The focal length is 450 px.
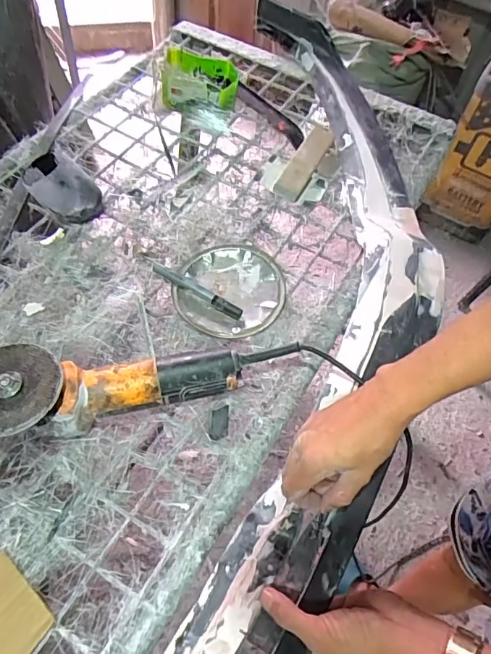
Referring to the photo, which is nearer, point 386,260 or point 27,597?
point 27,597

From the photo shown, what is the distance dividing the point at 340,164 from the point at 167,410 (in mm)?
516

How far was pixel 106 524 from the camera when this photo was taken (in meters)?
0.48

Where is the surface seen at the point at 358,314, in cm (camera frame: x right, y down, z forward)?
(14.3, -1.6, 57.8)

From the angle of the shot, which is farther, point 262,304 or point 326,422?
point 262,304

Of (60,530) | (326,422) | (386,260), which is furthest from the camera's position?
(386,260)

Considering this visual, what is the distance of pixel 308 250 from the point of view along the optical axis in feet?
2.27

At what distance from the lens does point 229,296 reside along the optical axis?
2.078ft

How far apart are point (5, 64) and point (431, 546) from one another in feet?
4.85

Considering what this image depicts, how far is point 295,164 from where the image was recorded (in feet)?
2.42

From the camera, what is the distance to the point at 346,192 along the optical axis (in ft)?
2.41

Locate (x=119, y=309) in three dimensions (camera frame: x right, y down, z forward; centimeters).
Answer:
(-17.2, -2.4, 62.1)

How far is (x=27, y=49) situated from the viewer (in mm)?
930

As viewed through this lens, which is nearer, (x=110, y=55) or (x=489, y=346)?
(x=489, y=346)

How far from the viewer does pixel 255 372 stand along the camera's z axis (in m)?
0.58

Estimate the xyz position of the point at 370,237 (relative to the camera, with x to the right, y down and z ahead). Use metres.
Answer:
(0.181, -0.129, 0.658)

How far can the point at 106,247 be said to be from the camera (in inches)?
26.66

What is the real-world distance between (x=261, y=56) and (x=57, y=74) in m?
1.11

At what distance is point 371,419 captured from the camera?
0.39 metres

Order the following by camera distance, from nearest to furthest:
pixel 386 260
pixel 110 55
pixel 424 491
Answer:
pixel 386 260 → pixel 424 491 → pixel 110 55

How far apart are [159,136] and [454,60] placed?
4.320 ft

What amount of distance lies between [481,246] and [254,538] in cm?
175.1

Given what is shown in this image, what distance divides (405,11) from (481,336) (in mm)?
1608
